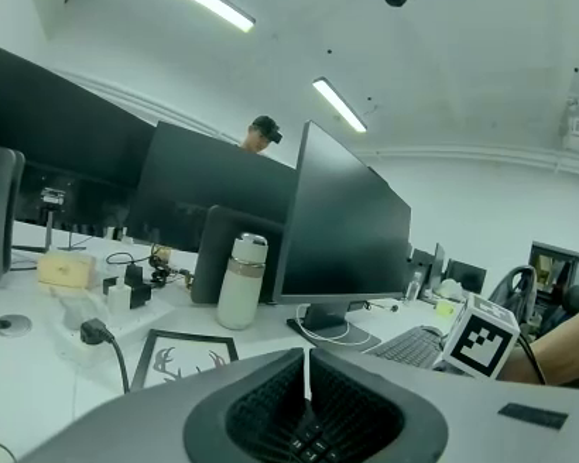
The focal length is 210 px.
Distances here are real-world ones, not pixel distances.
Calculate the distance from point [178, 213] to point [452, 249]. ~3.514 meters
how far past point [178, 213] is point [452, 242], depth-wise Roughly 2.134 meters farther from the camera.
So how far away from us is point [374, 268] in this picture? About 0.515 meters from the camera.
Which has more distance from the camera: point [188, 411] or point [300, 359]? The more distant is point [300, 359].
Is point [452, 249] less than 7 meters out from the lens? Yes.
Measure the straight-line distance from point [188, 411] to point [133, 230]. Somewhere around 0.662 meters.
Range to point [133, 230]? I'd estimate 0.554 meters.
